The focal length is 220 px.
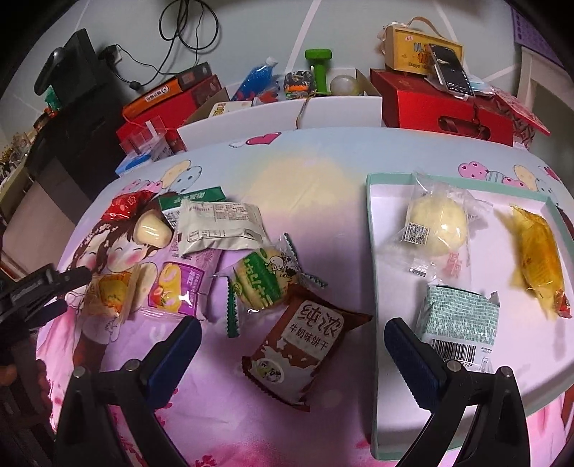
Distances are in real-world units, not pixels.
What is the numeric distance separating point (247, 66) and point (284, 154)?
488 millimetres

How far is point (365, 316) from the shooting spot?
134 millimetres

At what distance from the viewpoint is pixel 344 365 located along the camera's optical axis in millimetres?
137

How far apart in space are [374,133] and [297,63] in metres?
0.42

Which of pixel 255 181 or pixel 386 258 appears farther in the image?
pixel 255 181

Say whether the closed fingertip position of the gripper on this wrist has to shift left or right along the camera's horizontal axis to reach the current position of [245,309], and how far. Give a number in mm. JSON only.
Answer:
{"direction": "left", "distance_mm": 36}

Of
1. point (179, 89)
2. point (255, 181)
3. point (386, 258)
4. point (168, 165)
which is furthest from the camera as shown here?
point (179, 89)

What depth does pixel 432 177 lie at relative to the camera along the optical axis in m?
0.18

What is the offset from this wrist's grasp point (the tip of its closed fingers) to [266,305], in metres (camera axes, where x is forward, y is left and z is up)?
(0.024, 0.018, 0.000)

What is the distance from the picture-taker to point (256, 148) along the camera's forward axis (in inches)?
12.03

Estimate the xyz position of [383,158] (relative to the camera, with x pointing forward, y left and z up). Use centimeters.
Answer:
(25.1, -12.0, 12.4)

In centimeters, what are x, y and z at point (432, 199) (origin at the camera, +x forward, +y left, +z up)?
(14.6, -11.3, 4.3)

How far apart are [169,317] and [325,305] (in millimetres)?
127

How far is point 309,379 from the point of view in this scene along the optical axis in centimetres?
11.8

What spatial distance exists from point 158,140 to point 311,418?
0.65m

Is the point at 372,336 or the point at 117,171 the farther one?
the point at 117,171

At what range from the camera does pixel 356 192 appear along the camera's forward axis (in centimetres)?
22.4

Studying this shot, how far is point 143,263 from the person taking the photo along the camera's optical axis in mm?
222

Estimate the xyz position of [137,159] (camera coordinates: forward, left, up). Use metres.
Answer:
(0.422, 0.387, 0.238)

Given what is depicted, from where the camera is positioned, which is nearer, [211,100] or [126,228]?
[126,228]

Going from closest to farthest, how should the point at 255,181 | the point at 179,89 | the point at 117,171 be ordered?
1. the point at 255,181
2. the point at 179,89
3. the point at 117,171

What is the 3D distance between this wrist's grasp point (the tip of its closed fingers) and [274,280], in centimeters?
4.1

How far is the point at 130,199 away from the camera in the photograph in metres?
0.26

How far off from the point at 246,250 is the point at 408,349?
16.4cm

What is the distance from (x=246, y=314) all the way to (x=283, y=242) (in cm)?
7.2

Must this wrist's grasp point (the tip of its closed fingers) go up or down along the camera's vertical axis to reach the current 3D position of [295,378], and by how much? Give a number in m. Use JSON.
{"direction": "down", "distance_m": 0.039}

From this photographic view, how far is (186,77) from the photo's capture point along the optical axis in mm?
396
